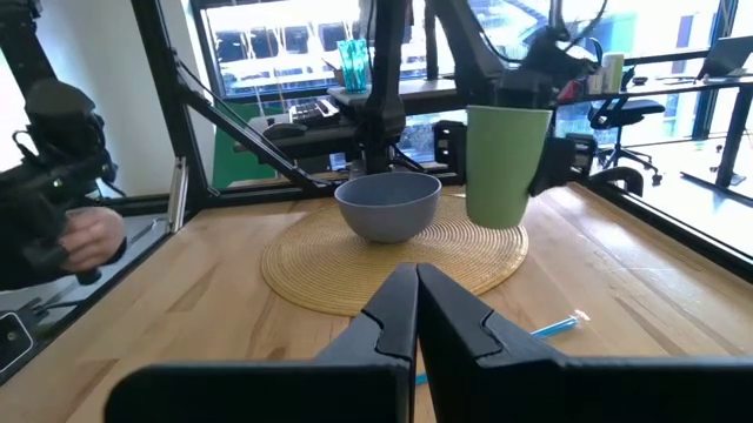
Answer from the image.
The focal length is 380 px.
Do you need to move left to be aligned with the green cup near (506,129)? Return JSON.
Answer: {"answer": false}
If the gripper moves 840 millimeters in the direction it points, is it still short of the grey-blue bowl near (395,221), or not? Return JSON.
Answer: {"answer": false}
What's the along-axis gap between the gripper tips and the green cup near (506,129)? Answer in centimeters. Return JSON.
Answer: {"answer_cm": 27.4}
